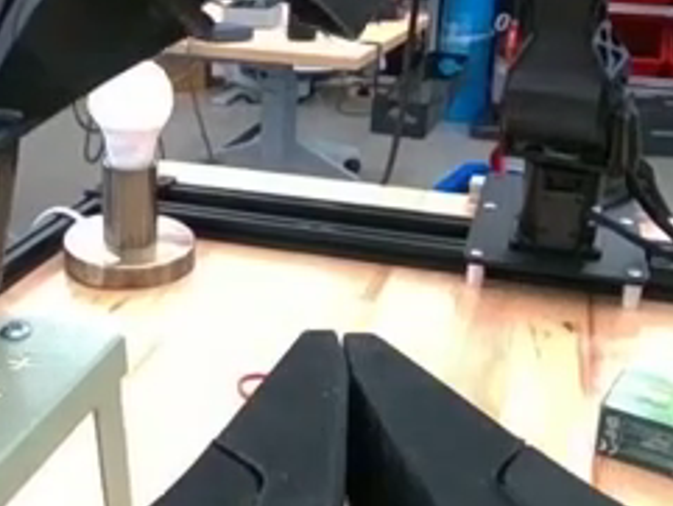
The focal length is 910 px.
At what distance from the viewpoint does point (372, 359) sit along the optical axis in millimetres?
97

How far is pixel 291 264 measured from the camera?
685mm

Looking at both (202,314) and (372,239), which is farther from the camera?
(372,239)

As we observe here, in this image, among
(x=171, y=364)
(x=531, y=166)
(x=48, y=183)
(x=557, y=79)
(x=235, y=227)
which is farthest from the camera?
(x=48, y=183)

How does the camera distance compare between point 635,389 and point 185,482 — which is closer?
point 185,482

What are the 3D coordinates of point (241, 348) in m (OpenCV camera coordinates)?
(-0.060, 0.059, 0.565)

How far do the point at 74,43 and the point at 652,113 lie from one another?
12.018 feet

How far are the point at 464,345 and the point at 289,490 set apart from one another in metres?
0.519

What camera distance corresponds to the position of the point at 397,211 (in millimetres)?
754

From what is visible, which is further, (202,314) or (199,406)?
(202,314)

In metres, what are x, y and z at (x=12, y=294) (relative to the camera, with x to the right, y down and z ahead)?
(-0.226, 0.029, 0.615)

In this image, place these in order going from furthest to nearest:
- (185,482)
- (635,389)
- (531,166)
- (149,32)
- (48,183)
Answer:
(48,183) → (531,166) → (635,389) → (149,32) → (185,482)

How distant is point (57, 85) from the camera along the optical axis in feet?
0.830

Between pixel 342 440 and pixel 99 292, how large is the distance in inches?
22.52

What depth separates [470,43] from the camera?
369.0cm

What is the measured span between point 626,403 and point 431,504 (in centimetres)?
43.0

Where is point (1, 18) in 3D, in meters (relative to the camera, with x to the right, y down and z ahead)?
(-0.096, -0.067, 0.250)

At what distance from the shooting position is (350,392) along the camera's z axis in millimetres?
89

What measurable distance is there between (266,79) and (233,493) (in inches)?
92.82

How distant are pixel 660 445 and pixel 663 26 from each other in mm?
3590

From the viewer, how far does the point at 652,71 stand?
3783 millimetres

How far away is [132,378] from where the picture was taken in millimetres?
522

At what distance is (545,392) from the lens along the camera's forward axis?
0.534 m
